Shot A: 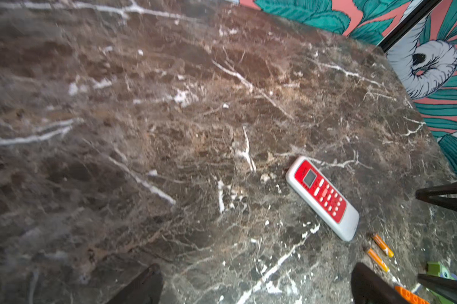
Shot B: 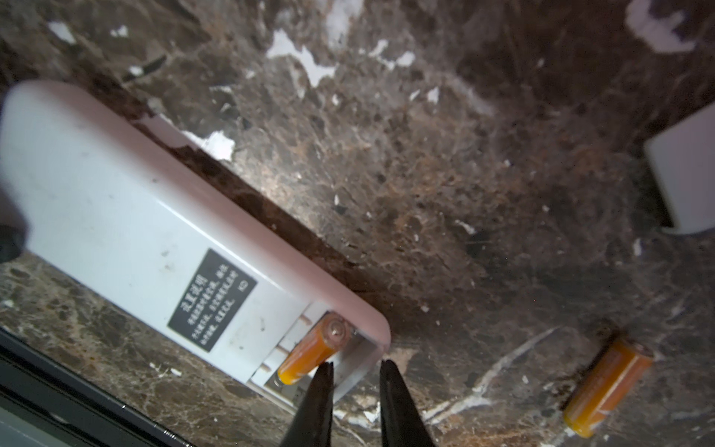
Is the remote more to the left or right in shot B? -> left
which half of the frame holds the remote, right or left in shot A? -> right
